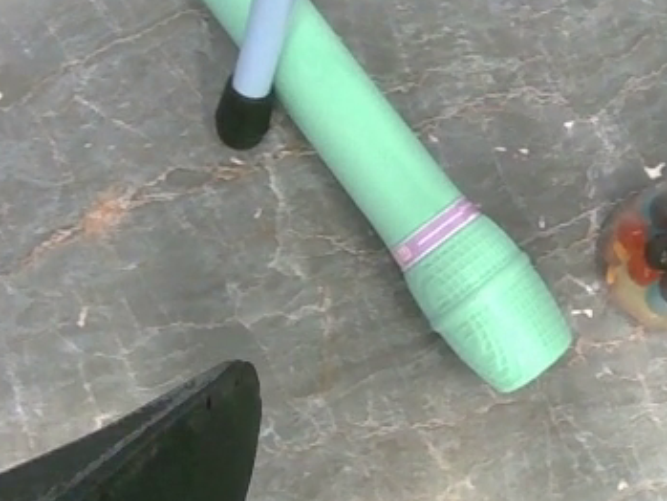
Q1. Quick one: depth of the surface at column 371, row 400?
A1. 32.1 centimeters

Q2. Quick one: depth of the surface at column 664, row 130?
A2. 36.5 centimeters

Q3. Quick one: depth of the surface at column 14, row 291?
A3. 30.9 centimeters

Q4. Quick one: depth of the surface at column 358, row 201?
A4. 31.4 centimeters

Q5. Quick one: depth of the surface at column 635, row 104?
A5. 36.5 centimeters

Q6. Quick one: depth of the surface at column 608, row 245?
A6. 33.6 centimeters

